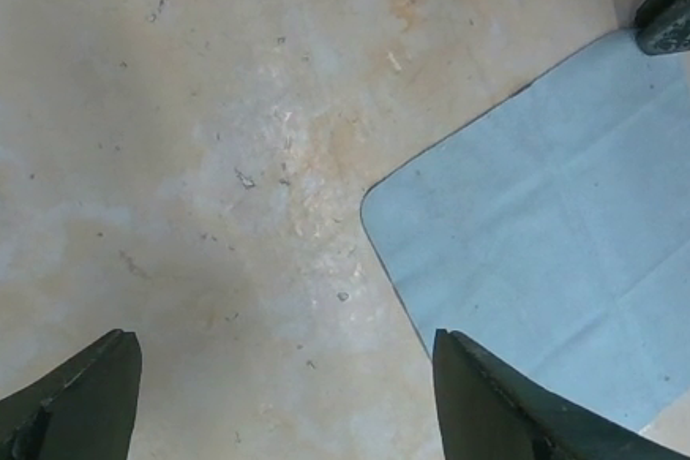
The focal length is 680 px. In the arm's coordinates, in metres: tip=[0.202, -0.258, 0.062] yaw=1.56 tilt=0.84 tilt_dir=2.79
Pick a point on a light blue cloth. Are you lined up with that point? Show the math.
Light blue cloth: at (550, 228)
Spot straight below the gripper: (223, 312)
Gap right in the picture ≈ 0.114 m
Gap up in the picture ≈ 0.023 m
Picture right, in the arm's axes = (cos(yaw), sin(yaw)) = (cos(1.56), sin(1.56)) = (0.011, 1.000)
Picture up, in the arm's axes = (-sin(yaw), cos(yaw)) = (-1.000, 0.011)
Move = gap right · picture right + gap up · picture up = 0.114 · (0.011, 1.000) + 0.023 · (-1.000, 0.011) = (-0.022, 0.114) m
New position = tip + move = (0.202, -0.258) + (-0.022, 0.114) = (0.180, -0.144) m
Length of the move = √((-0.022)² + 0.114²) = 0.116 m
Lined up (within 0.02 m)? 0.116 ≥ 0.02, so no
